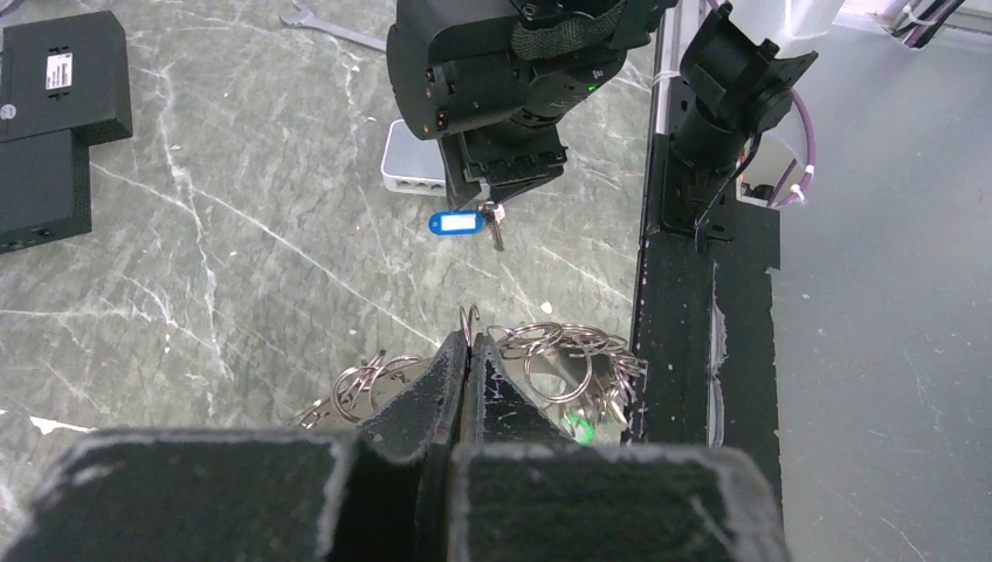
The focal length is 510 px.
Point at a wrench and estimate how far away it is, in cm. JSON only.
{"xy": [349, 35], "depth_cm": 55.8}
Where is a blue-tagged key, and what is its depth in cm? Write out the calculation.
Pixel: (453, 223)
Opposite edges: (428, 224), (485, 221)
Size in pixels = sqrt((485 - 428)**2 + (224 - 221)**2) = 57 px
Physical size ~ 5.2 cm
Depth = focal length * physical size / size in pixels = 510 * 5.2 / 57 = 46.5 cm
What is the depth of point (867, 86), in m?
0.57
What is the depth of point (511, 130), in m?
0.33
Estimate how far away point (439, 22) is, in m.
0.21
